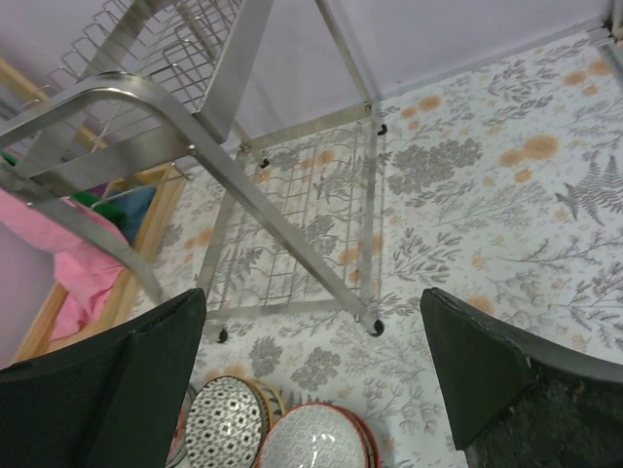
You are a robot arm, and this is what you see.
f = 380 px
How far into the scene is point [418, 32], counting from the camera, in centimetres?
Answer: about 67.6 cm
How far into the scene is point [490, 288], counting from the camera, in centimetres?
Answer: about 47.6 cm
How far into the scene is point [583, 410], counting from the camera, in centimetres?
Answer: about 5.9 cm
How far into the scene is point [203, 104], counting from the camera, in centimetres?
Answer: about 25.5 cm
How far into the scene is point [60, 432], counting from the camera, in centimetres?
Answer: about 6.6 cm
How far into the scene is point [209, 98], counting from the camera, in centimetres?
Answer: about 26.2 cm
